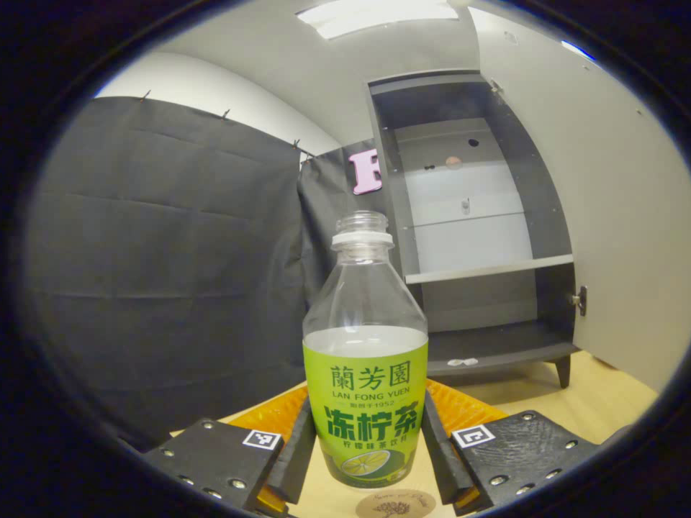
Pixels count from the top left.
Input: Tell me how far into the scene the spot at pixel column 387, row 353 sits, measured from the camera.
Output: 8.3 cm
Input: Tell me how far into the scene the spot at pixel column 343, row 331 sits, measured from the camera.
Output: 9.0 cm
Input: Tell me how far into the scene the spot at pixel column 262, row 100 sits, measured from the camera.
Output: 170.0 cm
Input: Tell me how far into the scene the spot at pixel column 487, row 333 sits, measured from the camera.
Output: 52.9 cm
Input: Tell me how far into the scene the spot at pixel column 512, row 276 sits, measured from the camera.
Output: 56.9 cm
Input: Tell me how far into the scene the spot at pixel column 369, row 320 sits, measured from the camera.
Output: 9.2 cm
